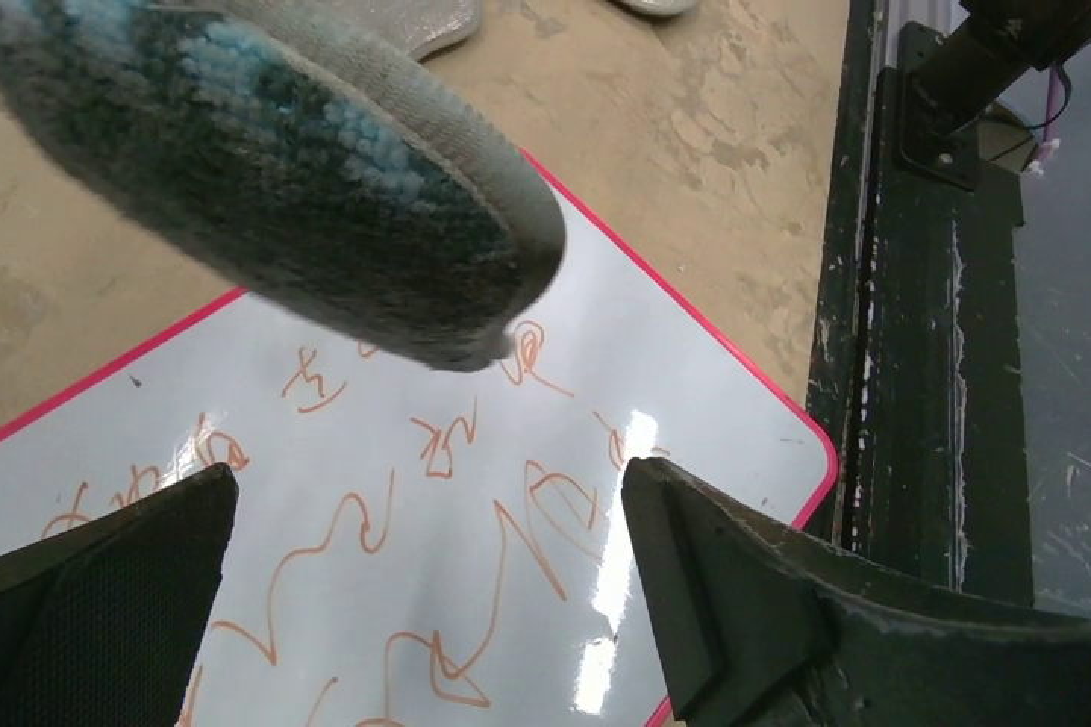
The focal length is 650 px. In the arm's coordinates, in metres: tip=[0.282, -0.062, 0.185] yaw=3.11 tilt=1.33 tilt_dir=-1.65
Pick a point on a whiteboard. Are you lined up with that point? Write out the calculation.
Whiteboard: at (431, 605)
Going straight down, the gripper lands at: (440, 475)
Error right in the image ≈ 0.019 m
Error up in the image ≈ -0.004 m
Image right, in the arm's axes = (cos(yaw), sin(yaw)) = (cos(3.11), sin(3.11)) = (-1.000, 0.032)
Image up, in the arm's axes = (-sin(yaw), cos(yaw)) = (-0.032, -1.000)
Move = error right × image right + error up × image up = 0.019 × (-1.000, 0.032) + (-0.004) × (-0.032, -1.000) = (-0.019, 0.005) m
New position = tip + move = (0.282, -0.062) + (-0.019, 0.005) = (0.263, -0.057) m
Length of the move = √((-0.019)² + 0.005²) = 0.01965 m
Lined up (within 0.02 m)? 0.01965 < 0.02, so yes
